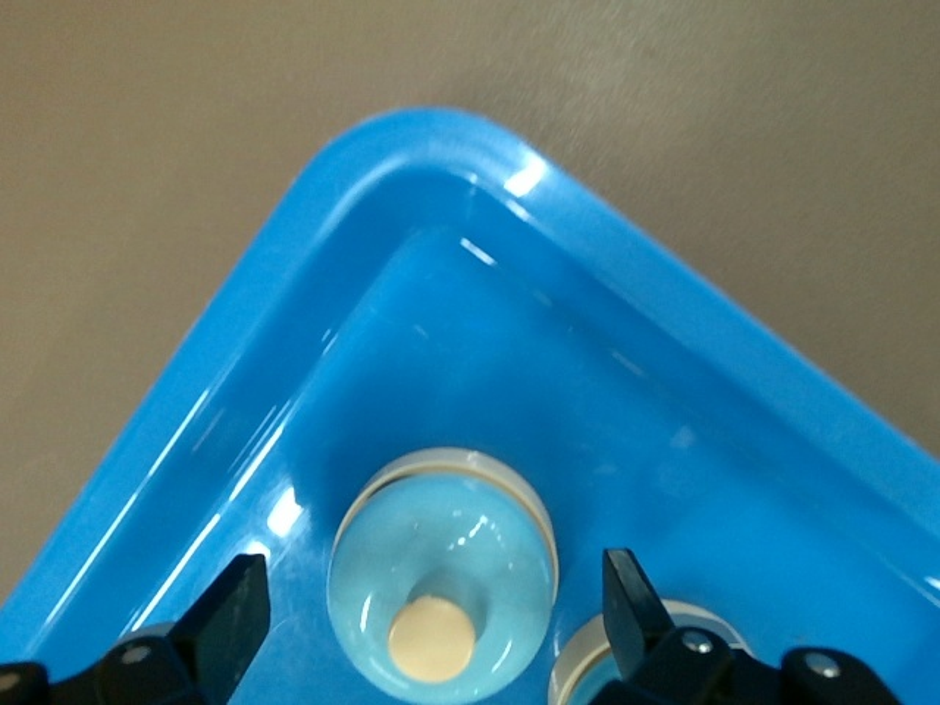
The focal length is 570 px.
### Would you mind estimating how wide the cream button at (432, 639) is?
Roughly 2.1 cm

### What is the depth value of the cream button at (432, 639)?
Roughly 13.3 cm

